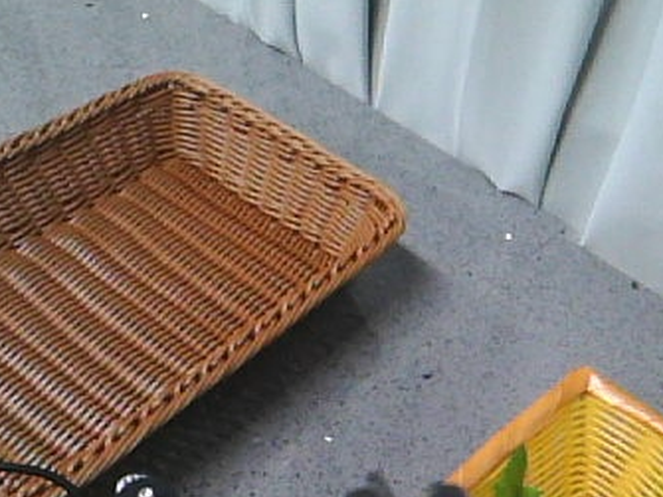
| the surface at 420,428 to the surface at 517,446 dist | 9 centimeters |
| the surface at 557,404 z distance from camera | 53 centimeters |
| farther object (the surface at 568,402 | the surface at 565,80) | the surface at 565,80 |
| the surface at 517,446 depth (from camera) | 51 centimeters |
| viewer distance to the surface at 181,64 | 86 centimeters |
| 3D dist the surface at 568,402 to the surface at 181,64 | 48 centimeters |
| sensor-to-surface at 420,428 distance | 59 centimeters |
